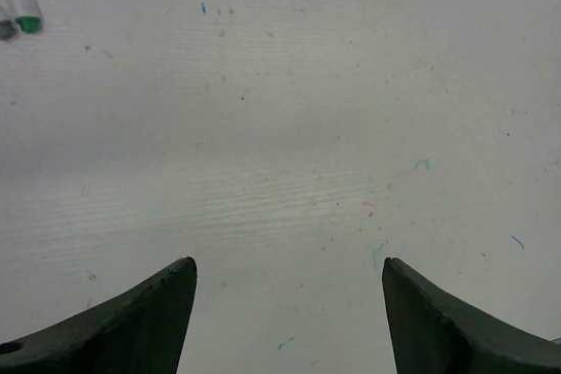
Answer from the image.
### Along the direction of approach, how far does the green cap seen at column 30, row 24 lie ahead of the tips (inches)?
6 inches

### What direction, left or right, puts the gripper in line with the green cap seen at column 30, row 24?
left

